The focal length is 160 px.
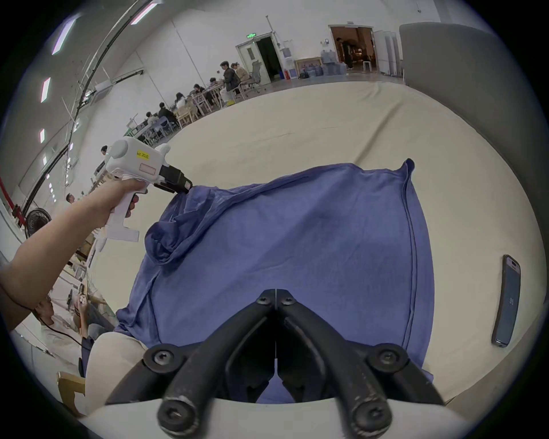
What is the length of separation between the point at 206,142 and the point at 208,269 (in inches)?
24.98

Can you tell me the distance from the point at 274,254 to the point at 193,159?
21.70 inches

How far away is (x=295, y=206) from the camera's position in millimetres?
269

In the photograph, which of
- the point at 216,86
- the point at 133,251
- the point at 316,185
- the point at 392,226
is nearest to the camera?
the point at 392,226

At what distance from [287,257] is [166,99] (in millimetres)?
9638

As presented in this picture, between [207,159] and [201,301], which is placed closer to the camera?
[201,301]

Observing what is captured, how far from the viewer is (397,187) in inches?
8.88

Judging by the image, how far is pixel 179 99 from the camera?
362.9 cm

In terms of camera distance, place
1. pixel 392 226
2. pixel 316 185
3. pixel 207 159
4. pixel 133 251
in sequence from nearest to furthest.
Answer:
pixel 392 226 < pixel 316 185 < pixel 133 251 < pixel 207 159

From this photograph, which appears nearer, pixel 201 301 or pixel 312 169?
pixel 201 301

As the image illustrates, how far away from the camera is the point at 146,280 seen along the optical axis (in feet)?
0.866

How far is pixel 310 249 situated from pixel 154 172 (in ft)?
1.114

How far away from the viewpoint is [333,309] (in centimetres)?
16.5

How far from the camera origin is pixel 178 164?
615mm

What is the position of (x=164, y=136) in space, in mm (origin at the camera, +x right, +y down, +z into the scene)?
(-4521, -3427, 5098)

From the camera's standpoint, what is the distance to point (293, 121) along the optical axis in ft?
1.629

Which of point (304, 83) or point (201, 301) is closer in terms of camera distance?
point (201, 301)

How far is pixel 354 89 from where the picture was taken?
2.092 ft

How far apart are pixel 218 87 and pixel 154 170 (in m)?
4.984

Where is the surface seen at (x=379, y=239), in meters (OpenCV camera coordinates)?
(0.145, 0.028, 0.192)

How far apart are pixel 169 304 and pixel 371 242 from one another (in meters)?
0.341

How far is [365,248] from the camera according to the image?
7.61 inches

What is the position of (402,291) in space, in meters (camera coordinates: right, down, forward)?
(0.155, 0.088, 0.144)
